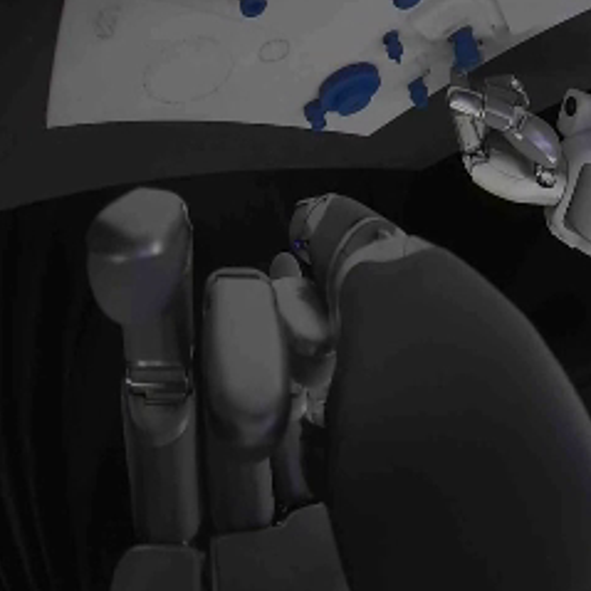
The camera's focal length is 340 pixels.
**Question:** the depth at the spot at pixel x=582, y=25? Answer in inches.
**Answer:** Roughly 9.6 in.

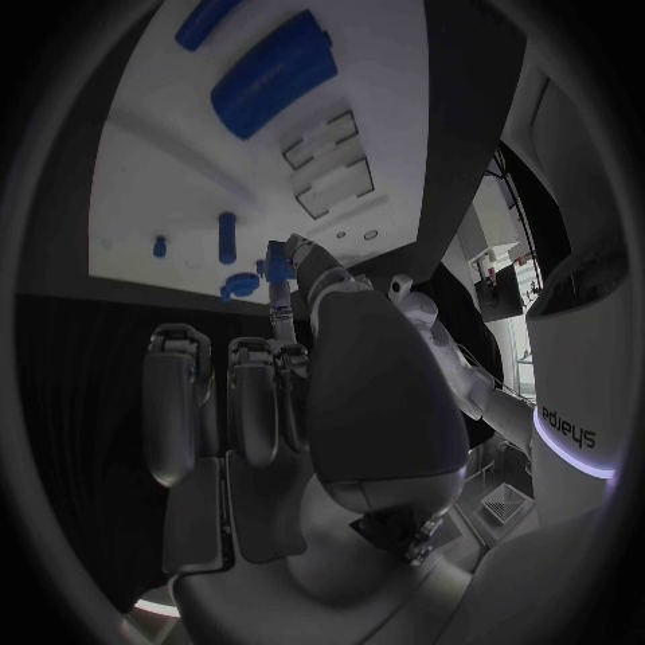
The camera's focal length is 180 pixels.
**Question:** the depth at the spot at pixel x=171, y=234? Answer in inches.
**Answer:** Roughly 5.3 in.

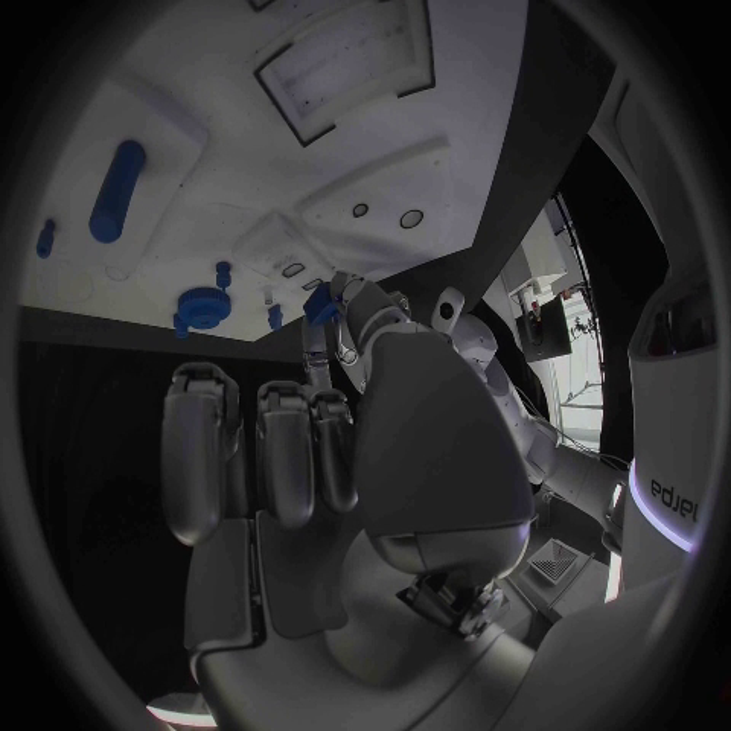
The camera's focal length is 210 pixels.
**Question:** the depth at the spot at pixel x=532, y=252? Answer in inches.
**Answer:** Roughly 40.1 in.

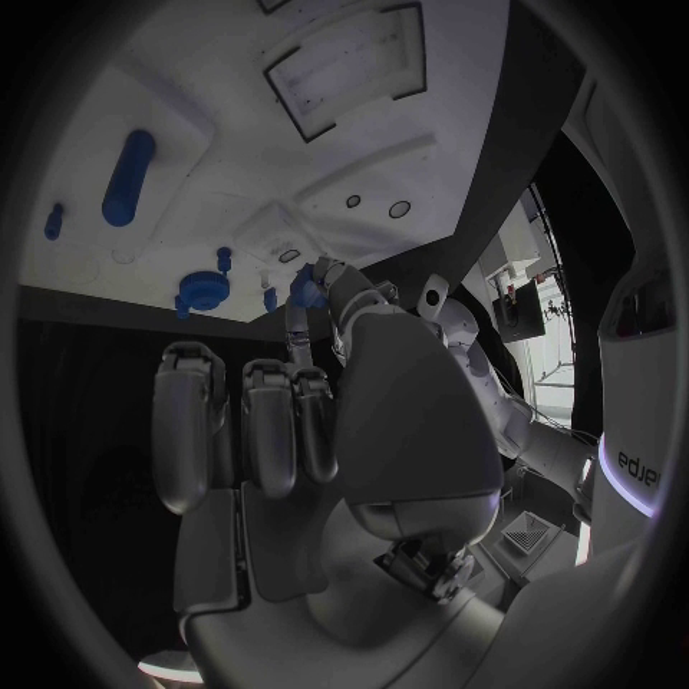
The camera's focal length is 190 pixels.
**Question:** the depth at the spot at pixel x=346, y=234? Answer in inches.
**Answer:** Roughly 7.4 in.

